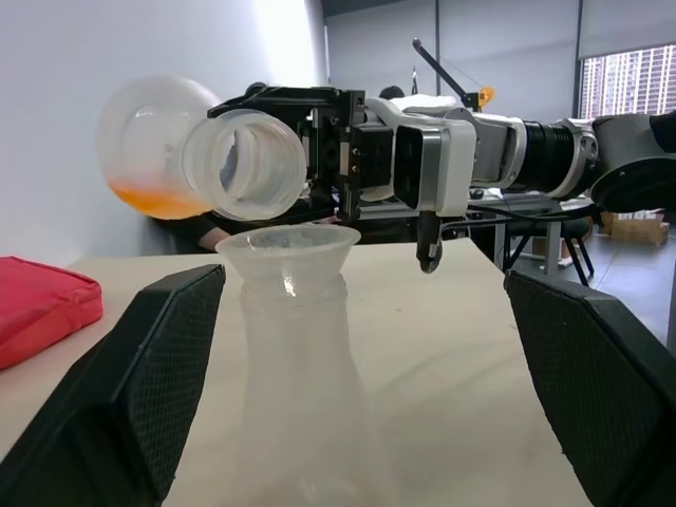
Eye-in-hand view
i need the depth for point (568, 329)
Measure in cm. Approximately 7.6cm.
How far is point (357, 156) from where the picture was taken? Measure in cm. I'd say 21.8cm.
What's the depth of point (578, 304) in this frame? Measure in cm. Its depth is about 7.3cm.
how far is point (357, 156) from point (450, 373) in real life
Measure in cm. Somewhere around 22.0cm.
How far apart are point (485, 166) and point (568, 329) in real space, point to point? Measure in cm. Straight line: 24.7cm.
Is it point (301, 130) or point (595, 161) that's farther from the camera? I think point (595, 161).
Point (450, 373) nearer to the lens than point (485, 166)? no
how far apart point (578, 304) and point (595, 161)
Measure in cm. Around 29.0cm, point to point.
